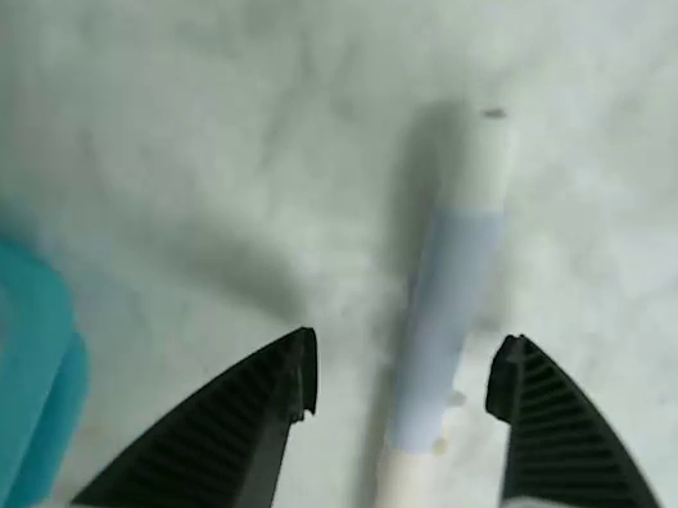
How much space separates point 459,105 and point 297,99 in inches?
1.33

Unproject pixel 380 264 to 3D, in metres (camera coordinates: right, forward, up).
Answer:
(0.010, 0.145, -0.003)

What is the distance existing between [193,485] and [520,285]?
9.3 cm

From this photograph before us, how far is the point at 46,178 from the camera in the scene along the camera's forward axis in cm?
13.7

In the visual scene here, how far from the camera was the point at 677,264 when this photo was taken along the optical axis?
5.49 inches

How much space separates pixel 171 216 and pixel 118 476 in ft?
0.222

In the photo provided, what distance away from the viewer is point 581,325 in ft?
0.496

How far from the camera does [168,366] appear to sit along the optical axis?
0.548 ft

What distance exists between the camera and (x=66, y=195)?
13.9 centimetres

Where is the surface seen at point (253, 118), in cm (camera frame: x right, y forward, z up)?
(-1.8, 12.6, 2.9)

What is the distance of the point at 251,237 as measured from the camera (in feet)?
0.468

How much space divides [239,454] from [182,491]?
0.038ft

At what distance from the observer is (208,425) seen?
0.102 meters

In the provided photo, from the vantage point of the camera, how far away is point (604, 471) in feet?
0.294

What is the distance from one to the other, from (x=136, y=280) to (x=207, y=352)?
0.094ft

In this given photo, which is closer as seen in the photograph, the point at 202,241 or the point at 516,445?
the point at 516,445

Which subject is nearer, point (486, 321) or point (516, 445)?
point (516, 445)

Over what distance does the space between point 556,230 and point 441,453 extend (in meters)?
0.086

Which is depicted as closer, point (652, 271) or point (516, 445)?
point (516, 445)

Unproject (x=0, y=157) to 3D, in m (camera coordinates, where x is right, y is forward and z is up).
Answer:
(-0.078, 0.134, 0.022)

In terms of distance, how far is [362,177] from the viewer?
0.132 metres
